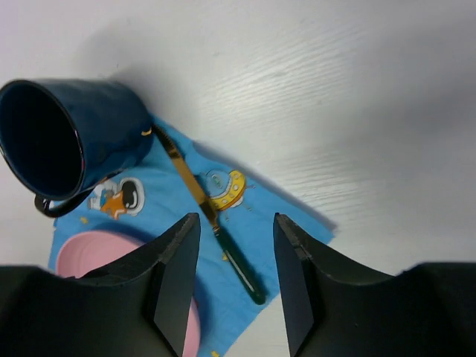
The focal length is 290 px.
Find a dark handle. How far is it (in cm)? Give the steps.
Position in the image: (240, 264)
Opposite edges: (219, 228), (263, 303)
Span in pixels = sqrt((263 - 219)**2 + (303 - 228)**2) = 87 px
Real span ~ 8.6 cm
Distance = focal length * real span / span in pixels = 290 * 8.6 / 87 = 28.7 cm
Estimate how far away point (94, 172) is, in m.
0.207
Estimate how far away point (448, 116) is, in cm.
18.7
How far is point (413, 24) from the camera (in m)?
0.179
